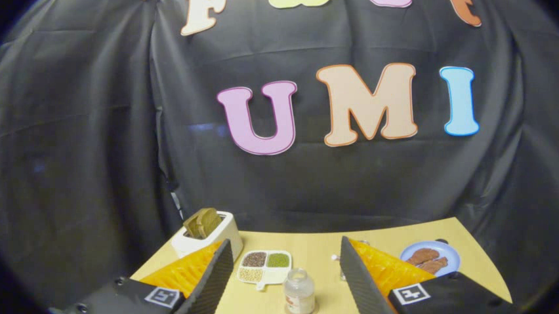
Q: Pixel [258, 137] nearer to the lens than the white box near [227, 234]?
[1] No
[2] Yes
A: [1]
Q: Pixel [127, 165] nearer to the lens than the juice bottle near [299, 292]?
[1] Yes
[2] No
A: [2]
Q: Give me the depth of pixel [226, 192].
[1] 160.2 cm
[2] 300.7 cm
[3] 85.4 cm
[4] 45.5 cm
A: [3]
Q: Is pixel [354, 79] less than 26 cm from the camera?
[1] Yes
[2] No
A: [2]
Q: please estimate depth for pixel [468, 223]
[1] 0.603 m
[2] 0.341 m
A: [1]
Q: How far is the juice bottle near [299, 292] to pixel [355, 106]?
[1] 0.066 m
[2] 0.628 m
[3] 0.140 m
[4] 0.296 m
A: [2]
